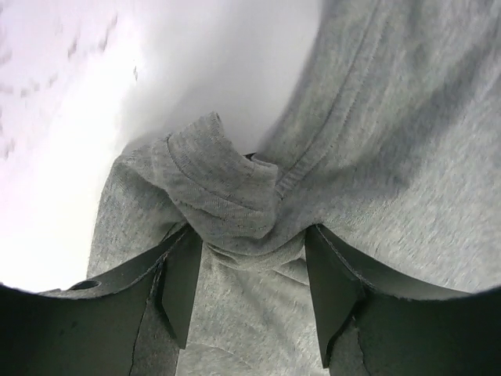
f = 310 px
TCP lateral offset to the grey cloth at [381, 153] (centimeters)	right 6
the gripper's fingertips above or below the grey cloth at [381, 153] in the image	below
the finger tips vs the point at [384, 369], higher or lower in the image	higher
